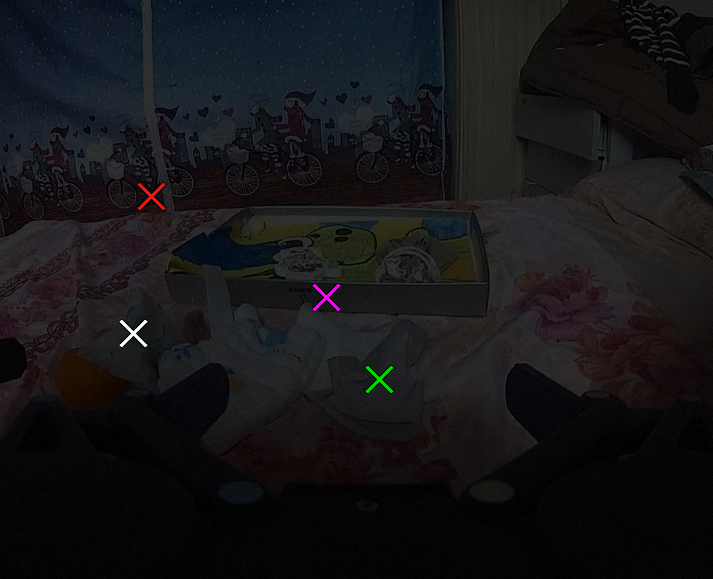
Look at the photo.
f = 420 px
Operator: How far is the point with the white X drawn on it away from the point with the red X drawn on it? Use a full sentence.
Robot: The point with the white X drawn on it and the point with the red X drawn on it sit about 0.925 metres from each other.
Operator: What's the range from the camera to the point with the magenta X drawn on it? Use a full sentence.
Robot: The point with the magenta X drawn on it appears at a camera distance of 0.404 metres.
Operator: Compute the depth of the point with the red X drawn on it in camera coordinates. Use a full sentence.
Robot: The picture puts the point with the red X drawn on it at a depth of 1.076 metres.
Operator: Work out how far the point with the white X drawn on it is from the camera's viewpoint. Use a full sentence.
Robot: The distance from the camera to the point with the white X drawn on it is 0.298 metres.
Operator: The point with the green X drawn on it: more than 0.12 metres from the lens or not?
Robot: yes
